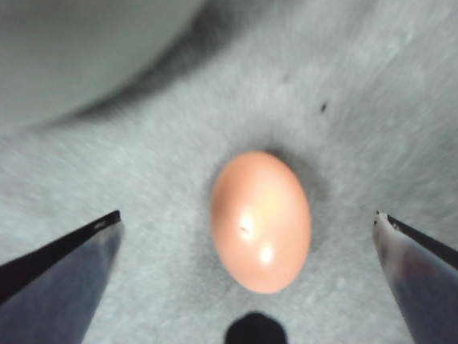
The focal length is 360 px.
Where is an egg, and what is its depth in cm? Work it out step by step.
Location: (260, 219)
Edge pixels: (256, 150), (264, 292)
Size in the image = √((264 − 256)² + (292 − 150)²) = 142 px
Actual size ≈ 6.1 cm
Depth = focal length × actual size / size in the image = 360 × 6.1 / 142 = 15.5 cm
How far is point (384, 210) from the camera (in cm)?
17.8
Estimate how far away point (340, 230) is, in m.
0.178
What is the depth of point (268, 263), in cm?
14.9
